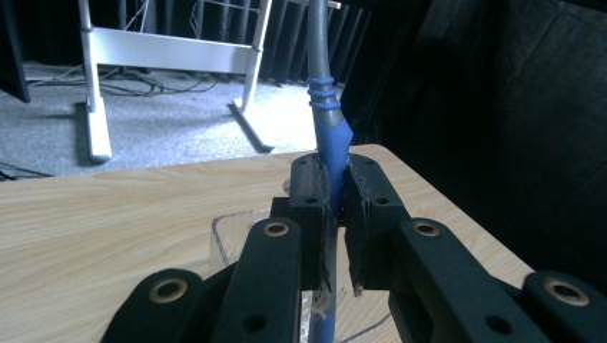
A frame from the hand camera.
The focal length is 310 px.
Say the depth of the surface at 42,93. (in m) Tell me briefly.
Looking through the camera, the surface at 42,93 is about 1.441 meters away.
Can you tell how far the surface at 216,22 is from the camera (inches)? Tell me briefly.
The surface at 216,22 appears at a camera distance of 72.3 inches.
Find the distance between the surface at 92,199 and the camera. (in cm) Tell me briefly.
The z-distance from the camera to the surface at 92,199 is 31.7 centimeters.
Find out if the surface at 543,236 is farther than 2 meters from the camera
No
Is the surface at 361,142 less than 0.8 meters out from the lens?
No
